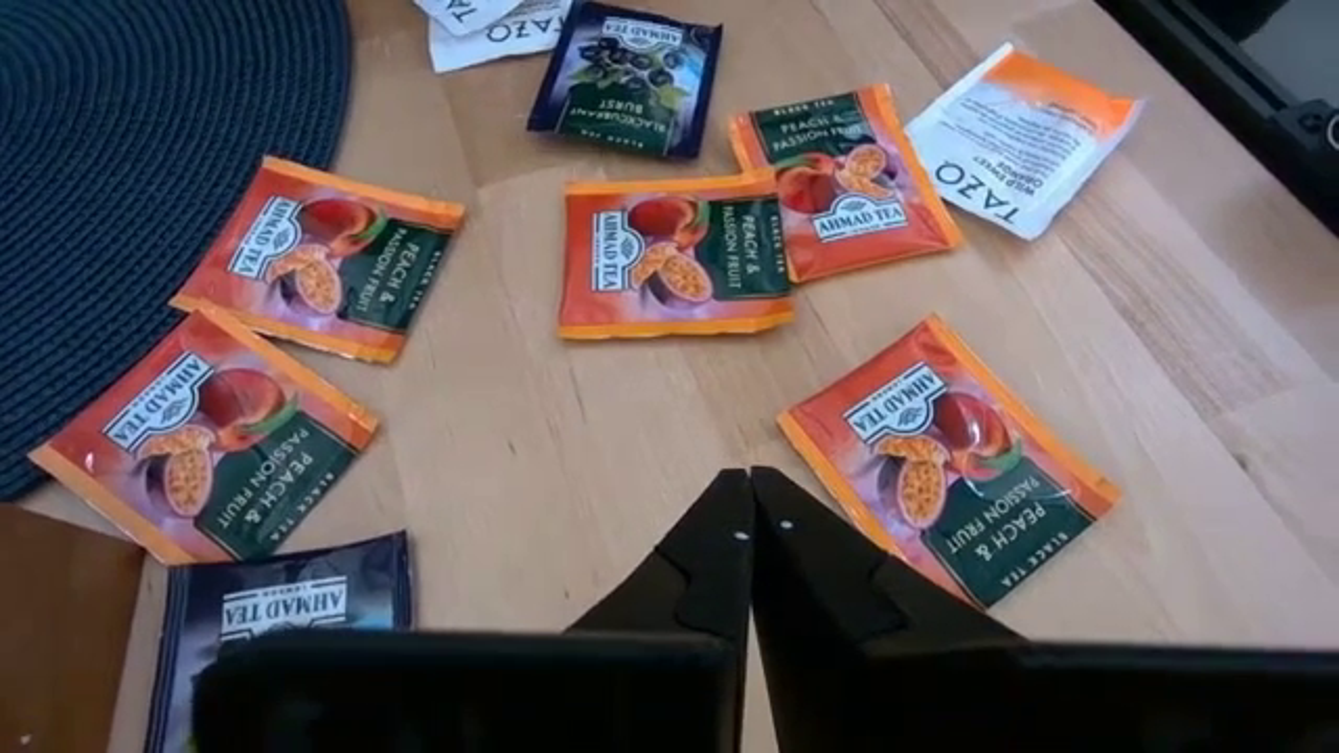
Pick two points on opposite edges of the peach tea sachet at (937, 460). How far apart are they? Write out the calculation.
Physical size ≈ 7.4 cm
Endpoints: (848, 375), (1043, 562)
Size in the image = √((1043 − 848)² + (562 − 375)²) = 270 px
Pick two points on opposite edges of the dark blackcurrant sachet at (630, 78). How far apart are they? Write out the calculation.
Physical size ≈ 6.5 cm
Endpoints: (551, 63), (711, 95)
Size in the image = √((711 − 551)² + (95 − 63)²) = 163 px
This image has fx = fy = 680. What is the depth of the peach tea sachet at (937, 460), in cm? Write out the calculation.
Distance = focal length × physical size ÷ size in the image = 680 × 7.4 ÷ 270 = 18.6 cm
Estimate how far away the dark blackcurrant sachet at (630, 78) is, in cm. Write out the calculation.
Distance = focal length × physical size ÷ size in the image = 680 × 6.5 ÷ 163 = 27.1 cm
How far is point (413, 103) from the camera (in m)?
0.269
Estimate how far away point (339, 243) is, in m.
0.232
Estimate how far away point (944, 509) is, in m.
0.190
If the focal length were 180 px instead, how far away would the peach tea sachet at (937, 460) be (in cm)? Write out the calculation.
Distance = focal length × physical size ÷ size in the image = 180 × 7.4 ÷ 270 = 4.9 cm
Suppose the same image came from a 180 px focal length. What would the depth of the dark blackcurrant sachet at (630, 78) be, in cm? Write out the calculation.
Distance = focal length × physical size ÷ size in the image = 180 × 6.5 ÷ 163 = 7.2 cm
